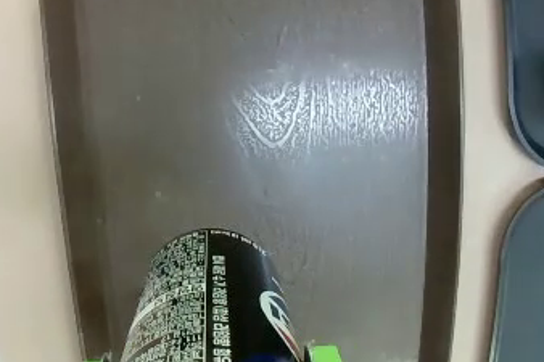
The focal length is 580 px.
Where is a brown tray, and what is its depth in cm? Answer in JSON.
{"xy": [248, 53], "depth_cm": 38.8}
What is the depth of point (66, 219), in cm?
39.5
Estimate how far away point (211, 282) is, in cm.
15.3
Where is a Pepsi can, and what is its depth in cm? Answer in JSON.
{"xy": [203, 296], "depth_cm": 14.7}
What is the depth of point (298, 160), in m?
0.41
